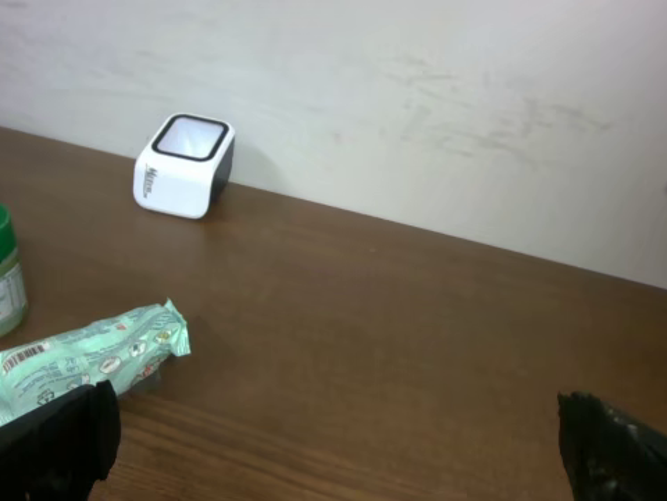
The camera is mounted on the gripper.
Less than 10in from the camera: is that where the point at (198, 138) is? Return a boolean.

False

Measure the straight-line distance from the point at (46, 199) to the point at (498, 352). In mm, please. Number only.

508

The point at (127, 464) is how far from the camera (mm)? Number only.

257

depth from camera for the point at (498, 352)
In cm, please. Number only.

41.8

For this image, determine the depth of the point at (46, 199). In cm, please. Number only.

50.3

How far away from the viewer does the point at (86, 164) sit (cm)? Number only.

60.7

